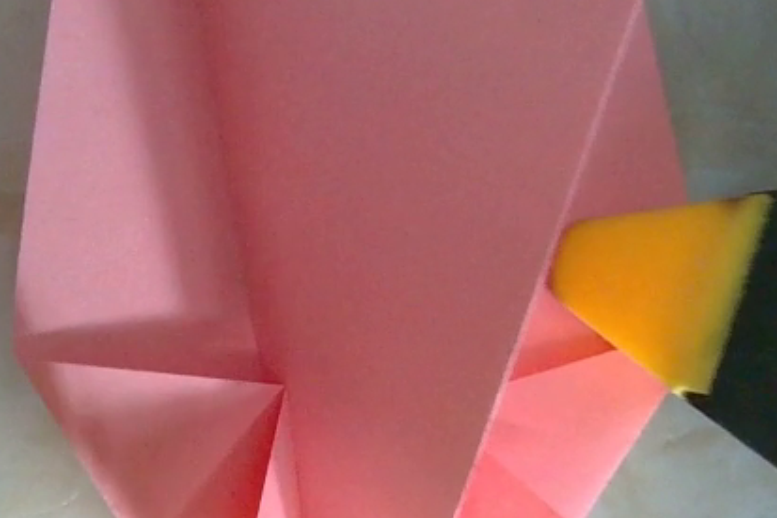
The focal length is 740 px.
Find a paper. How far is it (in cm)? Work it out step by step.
Position in the image: (243, 317)
Edges: (17, 292), (555, 304)
Size in pixels = √((555 − 17)² + (304 − 292)²) = 538 px
Physical size ≈ 9.9 cm
Depth = focal length × physical size / size in pixels = 740 × 9.9 / 538 = 13.6 cm
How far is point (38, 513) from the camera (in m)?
0.120
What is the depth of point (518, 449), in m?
0.148
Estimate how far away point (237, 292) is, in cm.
12.3
